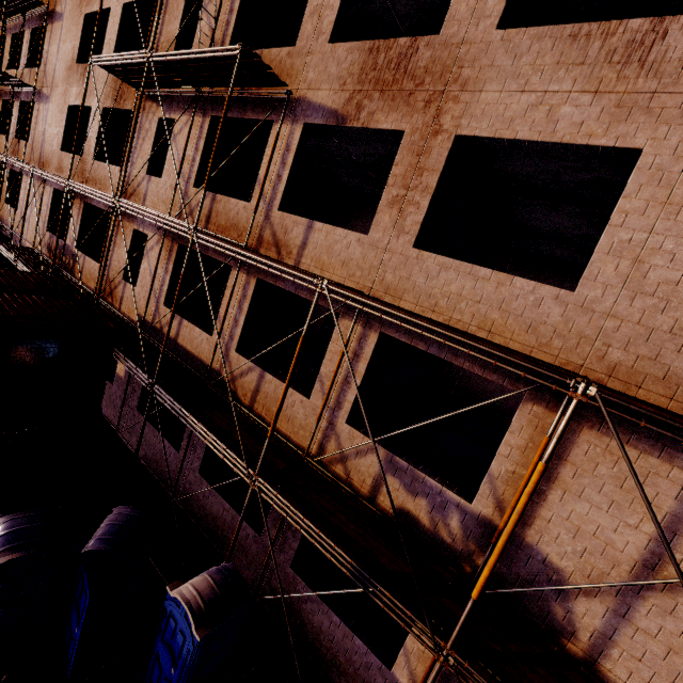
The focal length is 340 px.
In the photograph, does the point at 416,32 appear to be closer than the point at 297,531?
No

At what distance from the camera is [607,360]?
5133mm

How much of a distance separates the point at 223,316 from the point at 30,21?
25.7 metres

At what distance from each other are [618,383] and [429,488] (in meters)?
3.58

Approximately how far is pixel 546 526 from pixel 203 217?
37.4 feet

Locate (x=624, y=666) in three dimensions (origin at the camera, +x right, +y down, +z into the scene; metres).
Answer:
(4.09, 4.69, 4.93)

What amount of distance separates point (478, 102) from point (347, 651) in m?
11.4

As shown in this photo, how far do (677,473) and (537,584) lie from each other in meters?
2.70

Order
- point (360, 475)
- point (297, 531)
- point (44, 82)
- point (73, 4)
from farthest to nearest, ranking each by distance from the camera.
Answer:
point (44, 82)
point (73, 4)
point (297, 531)
point (360, 475)

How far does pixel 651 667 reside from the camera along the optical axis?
477cm

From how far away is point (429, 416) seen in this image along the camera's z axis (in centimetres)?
1352

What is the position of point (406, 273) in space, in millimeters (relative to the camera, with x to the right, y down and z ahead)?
(1308, -1373, 6918)

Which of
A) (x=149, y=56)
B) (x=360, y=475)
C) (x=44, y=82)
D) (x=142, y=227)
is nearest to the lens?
(x=360, y=475)

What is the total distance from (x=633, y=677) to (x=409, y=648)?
11.7ft

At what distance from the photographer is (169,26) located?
470 inches

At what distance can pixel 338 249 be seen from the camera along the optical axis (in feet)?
25.7

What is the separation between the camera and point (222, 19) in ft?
34.0

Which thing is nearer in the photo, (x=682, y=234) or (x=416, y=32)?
(x=682, y=234)

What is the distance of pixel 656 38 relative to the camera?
4934mm

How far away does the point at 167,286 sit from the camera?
11.6m

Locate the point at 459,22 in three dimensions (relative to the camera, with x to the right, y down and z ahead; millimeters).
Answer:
(2238, -6045, 6480)

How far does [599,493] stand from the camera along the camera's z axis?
5145 millimetres

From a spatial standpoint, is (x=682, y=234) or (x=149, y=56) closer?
(x=682, y=234)
